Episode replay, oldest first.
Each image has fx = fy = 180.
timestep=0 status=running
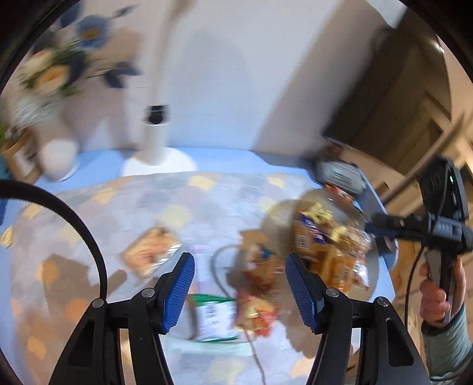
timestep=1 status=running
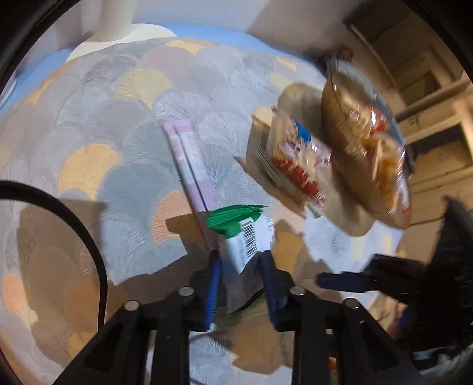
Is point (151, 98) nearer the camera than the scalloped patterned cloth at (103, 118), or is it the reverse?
scalloped patterned cloth at (103, 118)
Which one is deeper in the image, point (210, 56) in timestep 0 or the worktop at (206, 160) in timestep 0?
worktop at (206, 160) in timestep 0
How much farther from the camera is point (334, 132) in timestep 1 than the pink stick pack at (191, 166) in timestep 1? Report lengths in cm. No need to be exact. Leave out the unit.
4
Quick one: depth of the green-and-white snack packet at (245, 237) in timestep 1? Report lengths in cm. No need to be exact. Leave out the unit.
11
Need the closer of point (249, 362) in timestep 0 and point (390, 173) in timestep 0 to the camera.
point (249, 362) in timestep 0
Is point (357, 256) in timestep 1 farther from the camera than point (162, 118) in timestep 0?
no
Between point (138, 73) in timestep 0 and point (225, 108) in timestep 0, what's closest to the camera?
point (138, 73) in timestep 0
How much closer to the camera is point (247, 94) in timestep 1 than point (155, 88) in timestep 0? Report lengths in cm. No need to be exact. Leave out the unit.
3
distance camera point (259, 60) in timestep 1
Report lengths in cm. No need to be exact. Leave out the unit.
21
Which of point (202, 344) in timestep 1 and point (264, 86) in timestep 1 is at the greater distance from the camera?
point (264, 86) in timestep 1
